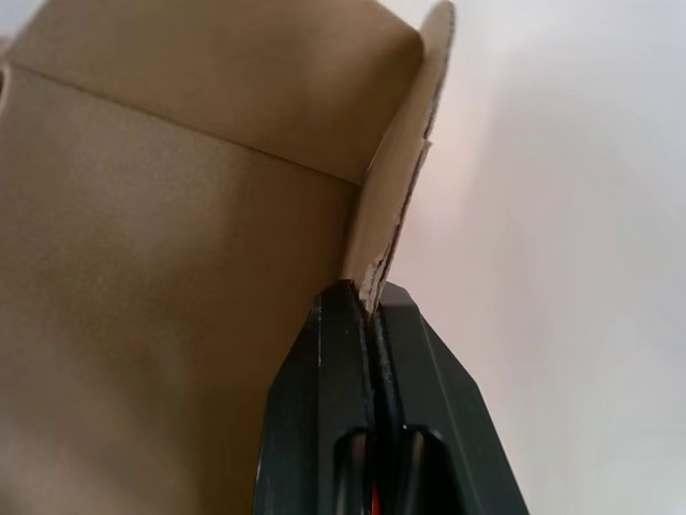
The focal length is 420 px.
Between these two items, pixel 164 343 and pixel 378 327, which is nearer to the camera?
pixel 378 327

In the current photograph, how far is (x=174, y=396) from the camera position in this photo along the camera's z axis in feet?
0.33

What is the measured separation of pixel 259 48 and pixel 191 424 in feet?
0.30

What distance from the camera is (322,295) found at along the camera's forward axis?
0.07 metres

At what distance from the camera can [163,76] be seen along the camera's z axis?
0.11 meters

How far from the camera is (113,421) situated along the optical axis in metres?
0.09

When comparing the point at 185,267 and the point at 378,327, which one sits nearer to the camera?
the point at 378,327

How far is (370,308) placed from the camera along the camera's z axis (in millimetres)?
72

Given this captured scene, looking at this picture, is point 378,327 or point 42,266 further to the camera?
point 42,266

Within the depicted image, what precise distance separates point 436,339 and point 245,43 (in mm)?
82

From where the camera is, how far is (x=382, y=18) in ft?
0.33

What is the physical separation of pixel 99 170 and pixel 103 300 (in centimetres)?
3.3

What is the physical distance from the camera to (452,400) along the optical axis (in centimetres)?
6.0

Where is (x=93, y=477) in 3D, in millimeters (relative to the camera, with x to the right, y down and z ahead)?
(-52, 48, 90)

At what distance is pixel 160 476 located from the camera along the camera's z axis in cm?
9.3

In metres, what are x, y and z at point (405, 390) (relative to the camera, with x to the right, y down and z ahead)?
(0.010, 0.019, 0.060)

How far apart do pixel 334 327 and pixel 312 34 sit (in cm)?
7.2

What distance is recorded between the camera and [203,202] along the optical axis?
0.377 feet

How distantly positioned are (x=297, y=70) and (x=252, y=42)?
0.01 meters

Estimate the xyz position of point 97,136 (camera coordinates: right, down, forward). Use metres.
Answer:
(-0.061, -0.031, 0.107)
